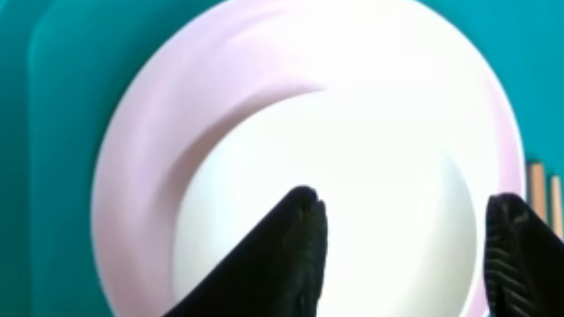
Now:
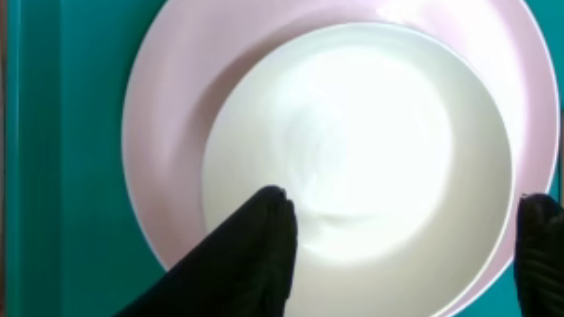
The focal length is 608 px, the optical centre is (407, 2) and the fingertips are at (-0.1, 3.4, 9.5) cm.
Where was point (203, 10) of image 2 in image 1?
[170, 85]
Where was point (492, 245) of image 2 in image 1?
[463, 304]
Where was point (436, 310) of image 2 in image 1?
out of view
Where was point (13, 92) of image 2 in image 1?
out of view
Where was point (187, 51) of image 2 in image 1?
[155, 126]
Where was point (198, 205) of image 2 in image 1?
[169, 281]
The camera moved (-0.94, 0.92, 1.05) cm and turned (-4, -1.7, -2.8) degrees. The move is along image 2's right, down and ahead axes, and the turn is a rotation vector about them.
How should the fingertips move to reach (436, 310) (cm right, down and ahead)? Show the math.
In image 1: out of view, so can't triangulate
Depth ~ 25.6 cm
Right of the camera = (x - centre x) * depth / focal length = (436 - 407) * 25.6 / 608 = 1.2 cm
Down from the camera = (y - centre y) * depth / focal length = (310 - 2) * 25.6 / 608 = 13.0 cm
Offset = (right, down, depth) - fingertips = (1.2, 13.0, 25.6) - (-0.1, 3.4, 9.5) = (1.3, 9.6, 16.1) cm
Would closing now pinch that exact spot? no
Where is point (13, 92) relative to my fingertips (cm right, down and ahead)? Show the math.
In image 1: out of view, so can't triangulate
Depth ~ 23.3 cm
Right of the camera ~ -15.3 cm
Down from the camera ~ 3.5 cm
Offset = (right, down, depth) - fingertips = (-15.3, 3.5, 23.3) - (-0.1, 3.4, 9.5) = (-15.2, 0.1, 13.8) cm
Would closing now pinch that exact spot? no
